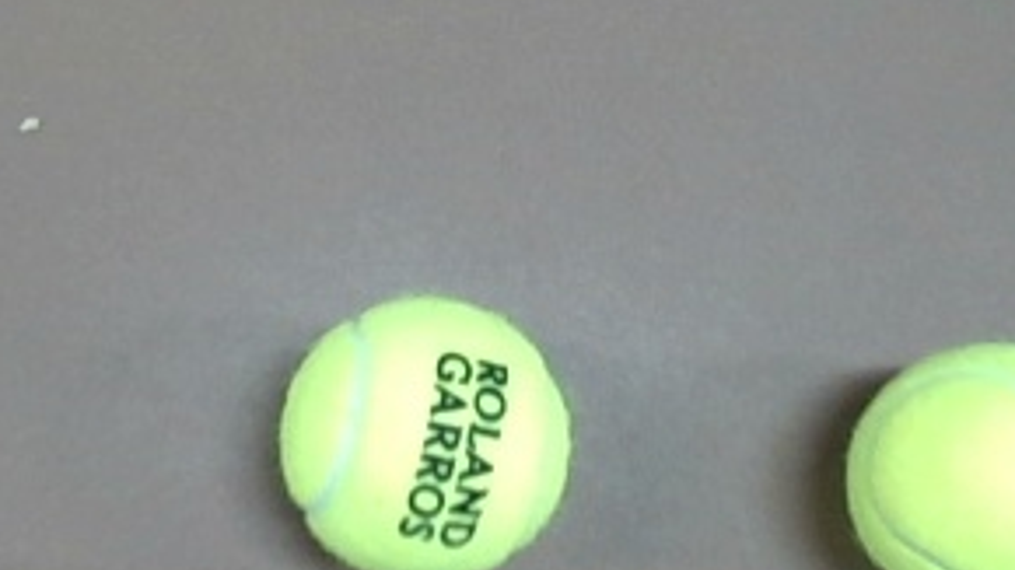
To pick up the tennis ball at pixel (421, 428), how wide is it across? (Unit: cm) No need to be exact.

about 6 cm

